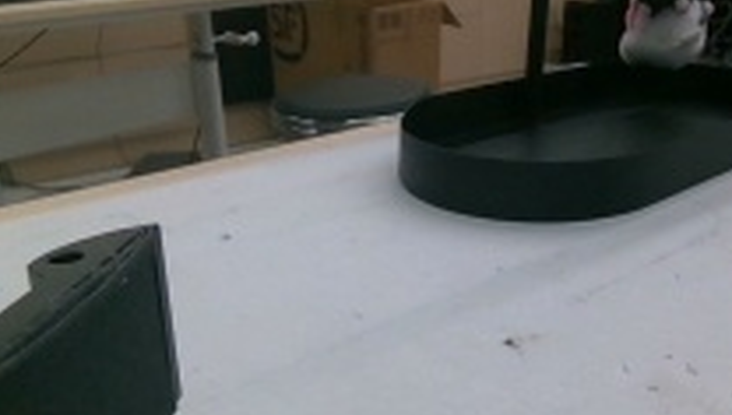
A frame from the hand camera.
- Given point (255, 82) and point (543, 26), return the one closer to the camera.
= point (543, 26)
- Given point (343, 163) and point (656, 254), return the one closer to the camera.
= point (656, 254)
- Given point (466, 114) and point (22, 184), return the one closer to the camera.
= point (466, 114)
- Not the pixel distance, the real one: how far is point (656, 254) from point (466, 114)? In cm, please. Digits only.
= 19.4
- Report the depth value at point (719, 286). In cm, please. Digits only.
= 28.4
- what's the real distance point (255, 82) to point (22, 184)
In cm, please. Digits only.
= 74.9
